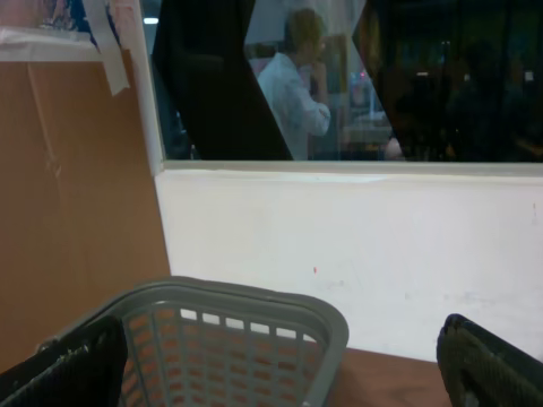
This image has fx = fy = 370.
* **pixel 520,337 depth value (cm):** 61
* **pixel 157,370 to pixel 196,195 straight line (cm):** 35
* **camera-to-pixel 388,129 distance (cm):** 66
